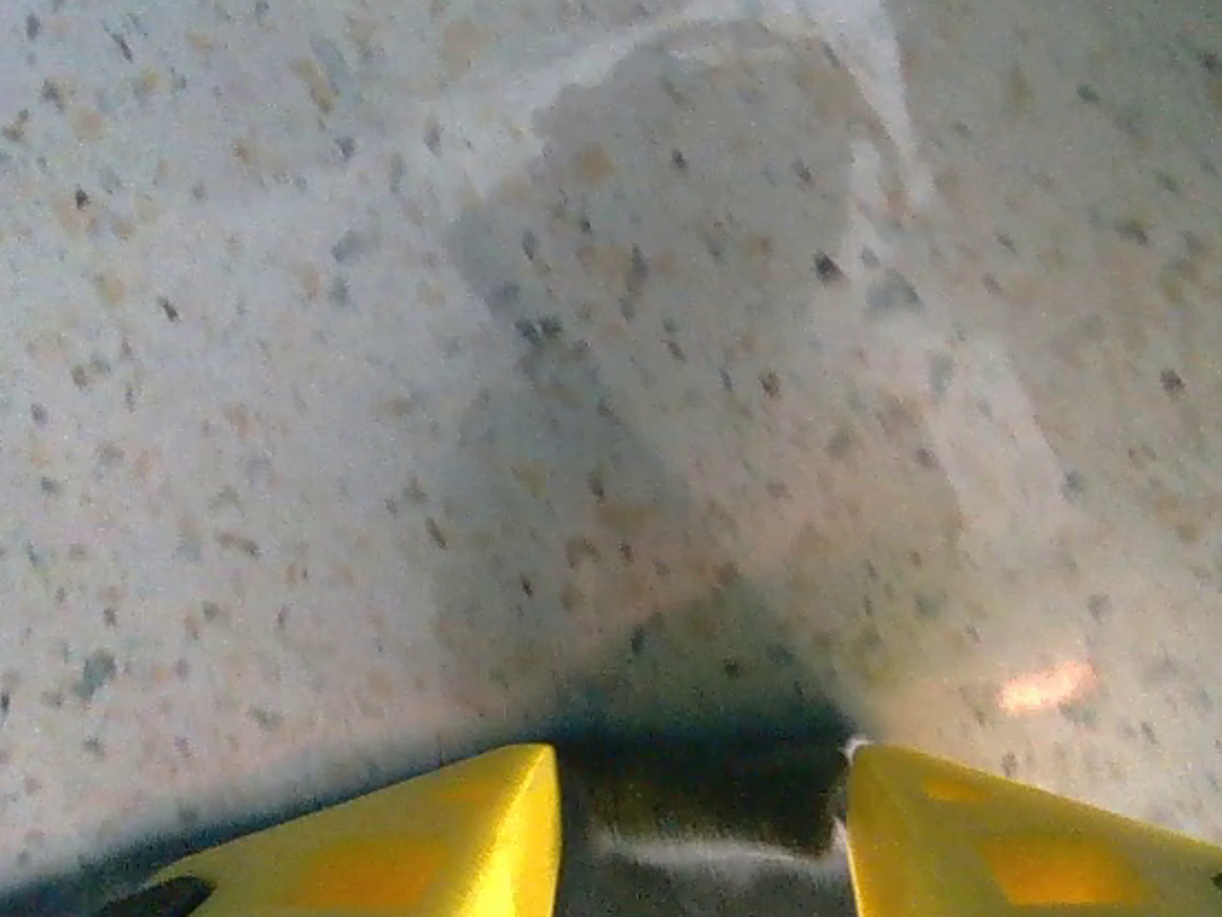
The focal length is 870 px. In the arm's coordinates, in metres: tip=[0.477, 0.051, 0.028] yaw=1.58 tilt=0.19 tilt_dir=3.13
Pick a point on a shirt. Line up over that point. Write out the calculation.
Shirt: pixel (688, 900)
Where the gripper would land: (702, 729)
Gap right in the picture ≈ -0.002 m
Gap up in the picture ≈ -0.026 m
Picture right, in the arm's axes = (cos(yaw), sin(yaw)) = (cos(1.58), sin(1.58)) = (-0.009, 1.000)
Picture up, in the arm's axes = (-sin(yaw), cos(yaw)) = (-1.000, -0.009)
Move = gap right × picture right + gap up × picture up = -0.002 × (-0.009, 1.000) + (-0.026) × (-1.000, -0.009) = (0.026, -0.002) m
Goal = tip + move = (0.477, 0.051) + (0.026, -0.002) = (0.503, 0.049) m
Length of the move = √(0.026² + (-0.002)²) = 0.026 m
Lined up before the move (within 0.02 m)? 0.026 ≥ 0.02, so no
